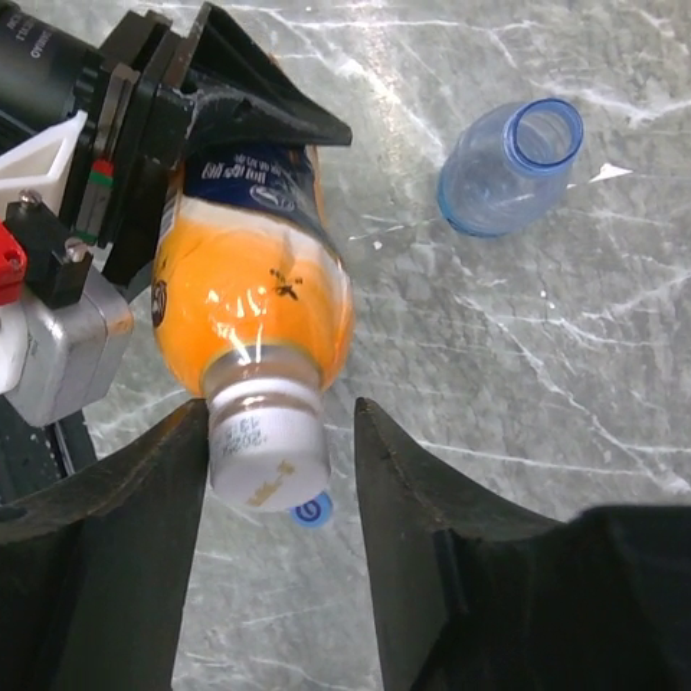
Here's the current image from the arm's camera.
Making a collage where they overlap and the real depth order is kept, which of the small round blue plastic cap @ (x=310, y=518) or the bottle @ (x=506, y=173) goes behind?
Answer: the small round blue plastic cap
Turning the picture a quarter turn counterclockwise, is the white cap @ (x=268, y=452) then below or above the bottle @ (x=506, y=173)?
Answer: below
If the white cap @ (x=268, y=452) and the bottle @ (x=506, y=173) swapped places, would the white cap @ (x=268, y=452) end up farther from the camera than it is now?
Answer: yes
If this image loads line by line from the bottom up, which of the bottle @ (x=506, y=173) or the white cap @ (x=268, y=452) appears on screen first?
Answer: the white cap
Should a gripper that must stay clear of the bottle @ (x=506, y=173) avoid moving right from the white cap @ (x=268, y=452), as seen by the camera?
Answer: yes
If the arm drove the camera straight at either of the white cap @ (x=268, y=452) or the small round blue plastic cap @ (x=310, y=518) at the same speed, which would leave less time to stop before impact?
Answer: the white cap
